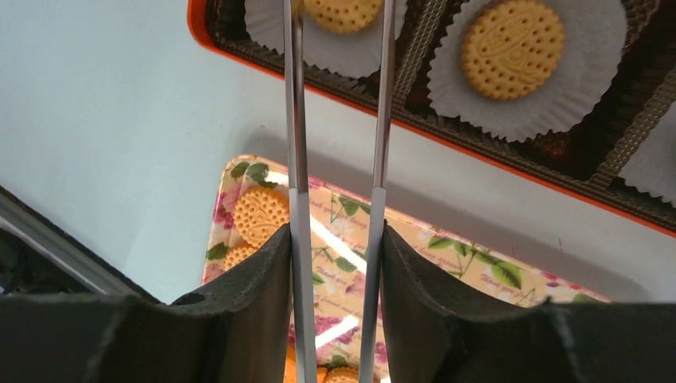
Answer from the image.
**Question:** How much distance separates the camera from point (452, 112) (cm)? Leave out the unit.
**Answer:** 18.3

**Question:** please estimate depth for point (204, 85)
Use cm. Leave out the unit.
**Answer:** 23.7

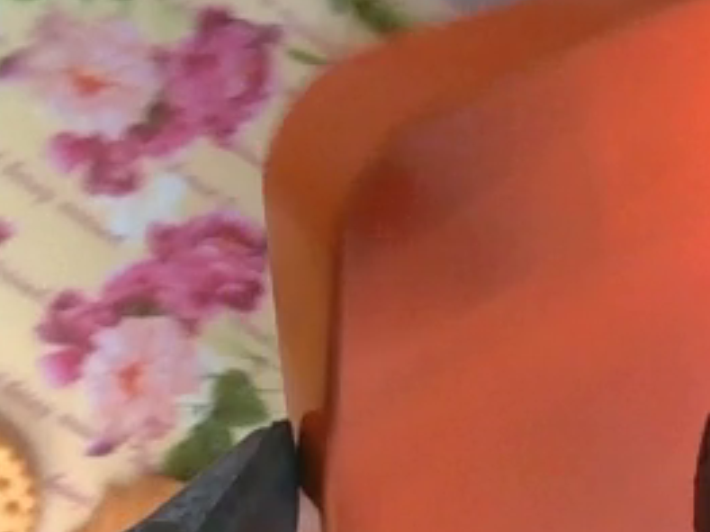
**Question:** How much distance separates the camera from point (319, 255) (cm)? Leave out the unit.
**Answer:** 12.4

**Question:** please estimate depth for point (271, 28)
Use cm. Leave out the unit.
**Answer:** 31.4

